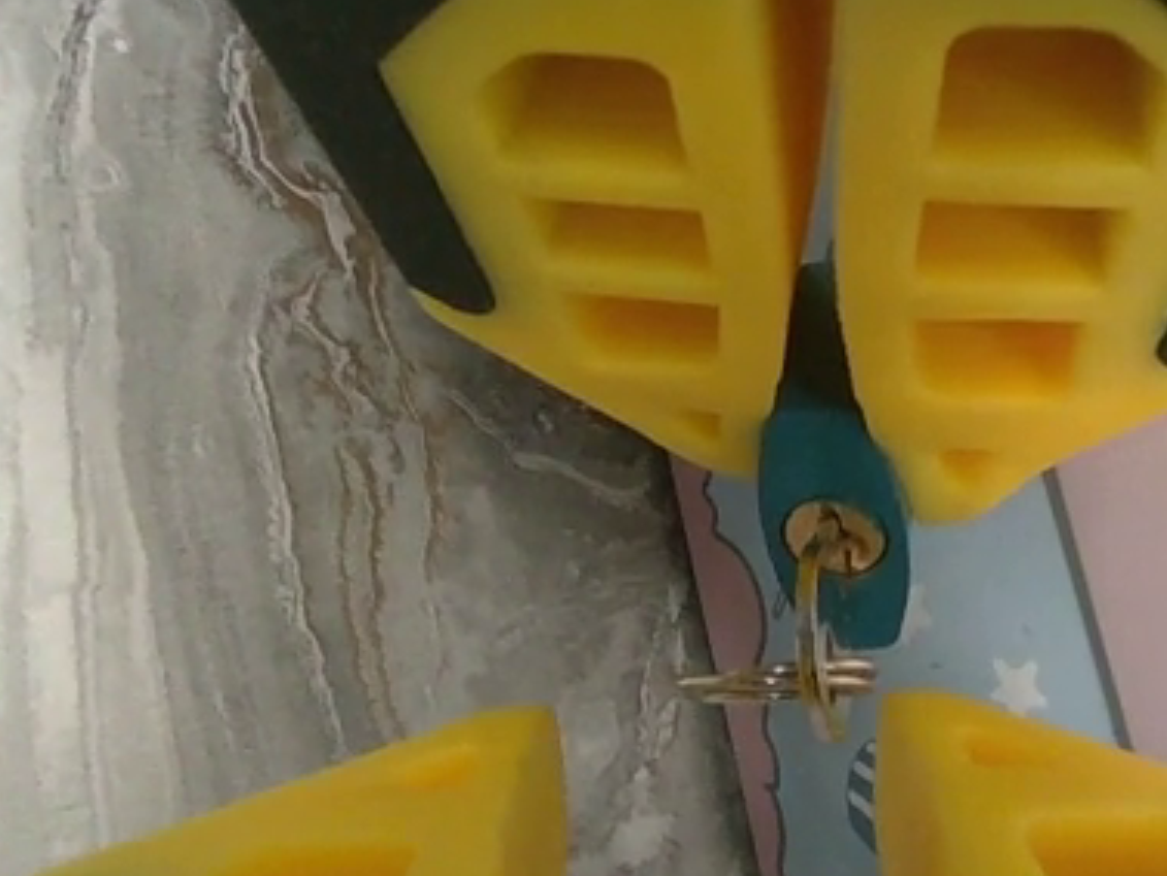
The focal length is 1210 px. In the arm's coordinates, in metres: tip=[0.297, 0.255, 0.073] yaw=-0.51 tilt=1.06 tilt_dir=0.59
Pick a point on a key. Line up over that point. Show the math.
Key: pixel (818, 552)
Spot straight below the gripper: (396, 796)
Error right in the image ≈ 0.002 m
Error up in the image ≈ 0.014 m
Image right, in the arm's axes = (cos(yaw), sin(yaw)) = (cos(-0.51), sin(-0.51)) = (0.873, -0.488)
Image up, in the arm's axes = (-sin(yaw), cos(yaw)) = (0.488, 0.873)
Move = error right × image right + error up × image up = 0.002 × (0.873, -0.488) + 0.014 × (0.488, 0.873) = (0.009, 0.011) m
Goal = tip + move = (0.297, 0.255) + (0.009, 0.011) = (0.306, 0.266) m
Length of the move = √(0.009² + 0.011²) = 0.014 m
Lined up to begin with (within 0.02 m)? 0.014 < 0.02, so yes
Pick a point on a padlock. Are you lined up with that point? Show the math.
Padlock: pixel (821, 484)
Spot straight below the gripper: (396, 796)
Error right in the image ≈ -0.001 m
Error up in the image ≈ 0.018 m
Image right, in the arm's axes = (cos(yaw), sin(yaw)) = (cos(-0.51), sin(-0.51)) = (0.873, -0.488)
Image up, in the arm's axes = (-sin(yaw), cos(yaw)) = (0.488, 0.873)
Move = error right × image right + error up × image up = -0.001 × (0.873, -0.488) + 0.018 × (0.488, 0.873) = (0.008, 0.016) m
Goal = tip + move = (0.297, 0.255) + (0.008, 0.016) = (0.305, 0.271) m
Length of the move = √(0.008² + 0.016²) = 0.018 m
Lined up (within 0.02 m)? 0.018 < 0.02, so yes
